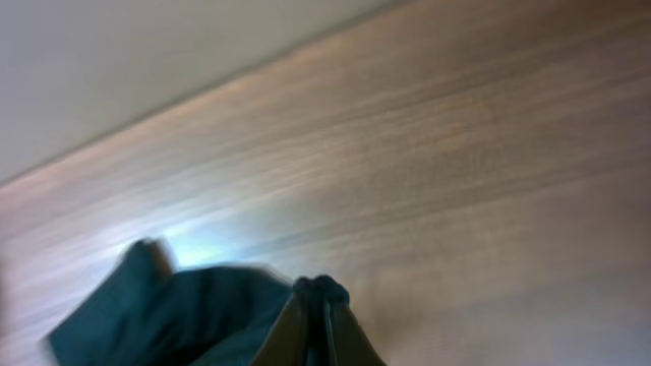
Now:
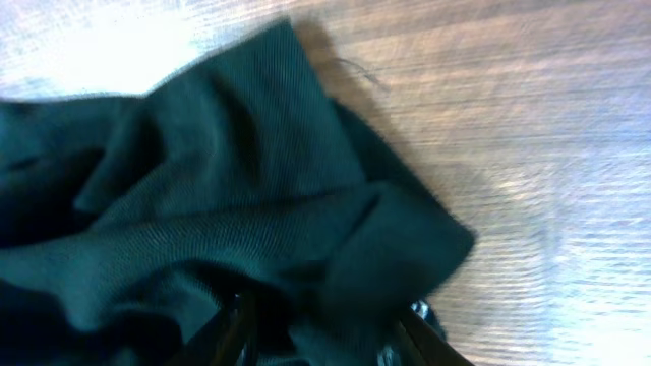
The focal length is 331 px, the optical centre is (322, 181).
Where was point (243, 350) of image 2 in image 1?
on the gripper
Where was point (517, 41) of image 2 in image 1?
[349, 238]
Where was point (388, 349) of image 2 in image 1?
on the gripper
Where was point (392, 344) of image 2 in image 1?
on the gripper
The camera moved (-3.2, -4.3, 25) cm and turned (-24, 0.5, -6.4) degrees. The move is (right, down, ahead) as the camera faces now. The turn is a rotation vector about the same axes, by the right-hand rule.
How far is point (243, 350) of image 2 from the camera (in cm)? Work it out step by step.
Same point in image 1: it moves with the camera, so can't triangulate
Depth by eye ~ 7.6 cm
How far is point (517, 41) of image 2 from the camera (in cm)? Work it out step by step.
Same point in image 1: (349, 238)
Lens distortion: small
Corrected for the turn = (349, 238) rotated by (24, -0.5, 6.4) degrees = (348, 100)
Shift in x = 348 - 517 = -169 px
Pixels from centre = 348 - 322 = 26 px
Depth = (focal length * move right - pixels from centre * move ahead) / shift = (331 * (-3.2) - 26 * 25) / (-169) = (-1059.2 - 650) / (-169) = -1709.2 / (-169) = 10.1 cm
